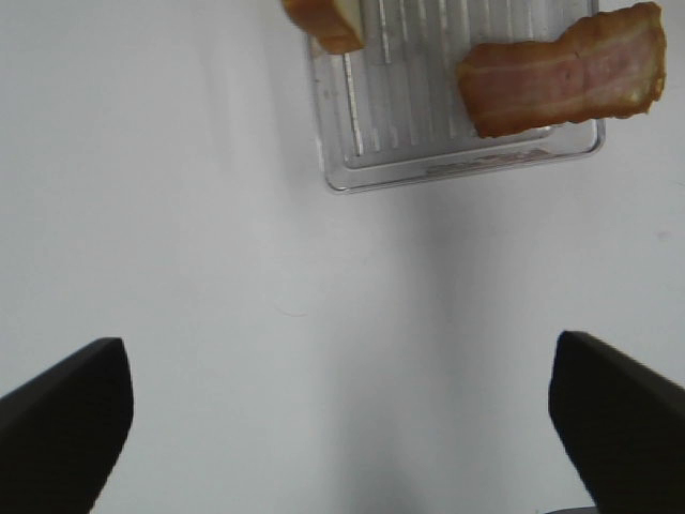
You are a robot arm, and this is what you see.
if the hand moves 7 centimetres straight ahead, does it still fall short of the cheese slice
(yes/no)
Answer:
Yes
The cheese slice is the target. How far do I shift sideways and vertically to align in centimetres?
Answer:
left: 0.3 and up: 7.7
